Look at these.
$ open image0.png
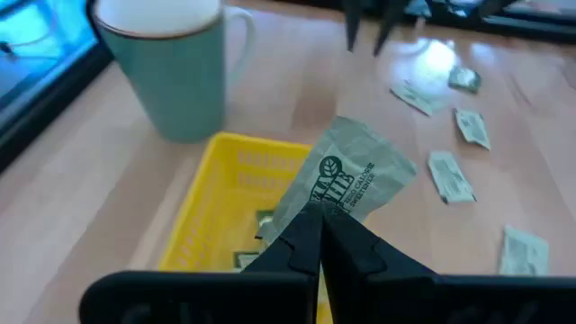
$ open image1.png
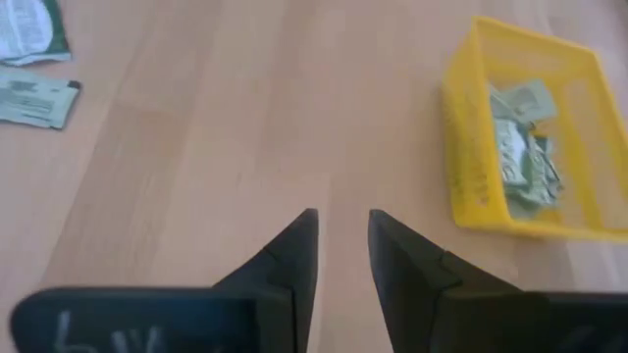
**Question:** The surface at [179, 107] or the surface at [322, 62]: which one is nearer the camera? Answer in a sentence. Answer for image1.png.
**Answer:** Comparing the surface at [179, 107] and the surface at [322, 62], the smaller distance from the camera belongs to the surface at [179, 107].

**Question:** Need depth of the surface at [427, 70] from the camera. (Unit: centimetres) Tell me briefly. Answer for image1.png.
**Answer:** The camera depth at the surface at [427, 70] is 27.0 cm.

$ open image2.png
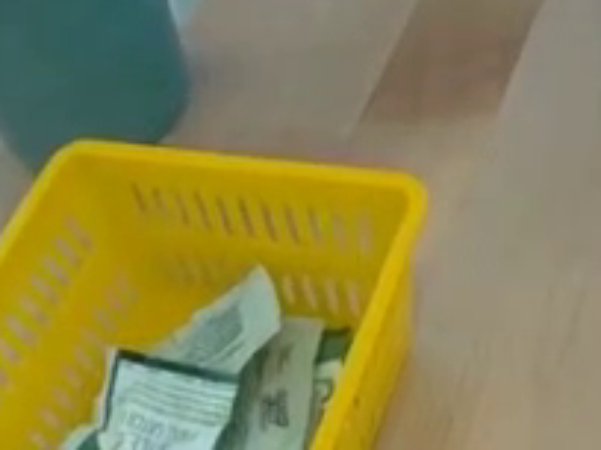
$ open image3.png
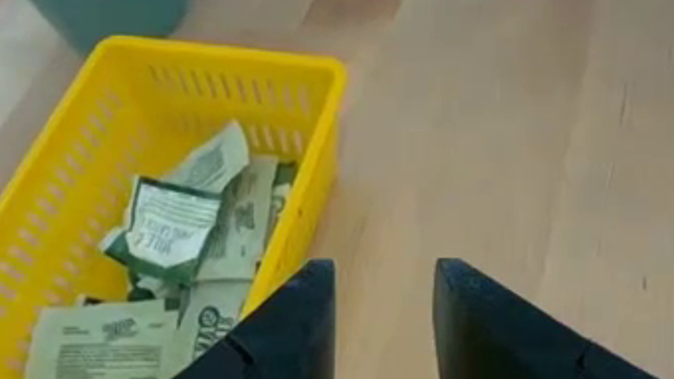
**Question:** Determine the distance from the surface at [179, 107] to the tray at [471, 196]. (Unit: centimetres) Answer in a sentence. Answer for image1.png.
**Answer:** The estimated distance from the tray at [471, 196] to the surface at [179, 107] is 19.3 cm.

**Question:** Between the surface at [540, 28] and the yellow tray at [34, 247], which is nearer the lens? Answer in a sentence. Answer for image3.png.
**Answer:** Looking at the yellow tray at [34, 247] and the surface at [540, 28], the camera sits closer to the yellow tray at [34, 247].

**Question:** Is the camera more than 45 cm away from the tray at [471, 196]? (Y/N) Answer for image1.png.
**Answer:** N

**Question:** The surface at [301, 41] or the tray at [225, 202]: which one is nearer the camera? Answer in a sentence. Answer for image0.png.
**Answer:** Out of the surface at [301, 41] and the tray at [225, 202], closest to the camera is the tray at [225, 202].

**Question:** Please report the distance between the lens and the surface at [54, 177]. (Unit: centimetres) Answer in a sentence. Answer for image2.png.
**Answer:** From the lens, the surface at [54, 177] is about 27.5 cm away.

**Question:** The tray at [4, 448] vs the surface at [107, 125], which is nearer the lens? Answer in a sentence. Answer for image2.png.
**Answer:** Looking at the tray at [4, 448] and the surface at [107, 125], what sits nearer the lens is the tray at [4, 448].

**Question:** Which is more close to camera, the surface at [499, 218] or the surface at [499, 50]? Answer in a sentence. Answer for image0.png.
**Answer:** Of the surface at [499, 218] and the surface at [499, 50], the shallower in depth is the surface at [499, 218].

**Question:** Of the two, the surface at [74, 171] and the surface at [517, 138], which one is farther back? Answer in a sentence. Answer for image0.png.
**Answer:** When the surface at [74, 171] and the surface at [517, 138] are compared by camera distance, the farther is the surface at [517, 138].

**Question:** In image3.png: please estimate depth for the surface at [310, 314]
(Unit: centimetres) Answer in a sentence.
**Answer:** Measured from the camera, the surface at [310, 314] is 8.4 cm away.

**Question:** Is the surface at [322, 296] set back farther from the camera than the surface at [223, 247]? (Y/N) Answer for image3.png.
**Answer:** N

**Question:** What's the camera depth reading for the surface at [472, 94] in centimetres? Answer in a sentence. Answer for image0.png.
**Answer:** The surface at [472, 94] appears at a camera distance of 38.3 cm.

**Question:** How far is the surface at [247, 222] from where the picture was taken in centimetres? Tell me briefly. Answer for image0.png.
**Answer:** The depth of the surface at [247, 222] is 24.1 cm.

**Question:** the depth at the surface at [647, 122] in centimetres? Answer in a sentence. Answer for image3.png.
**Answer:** The z-distance from the camera to the surface at [647, 122] is 26.9 cm.

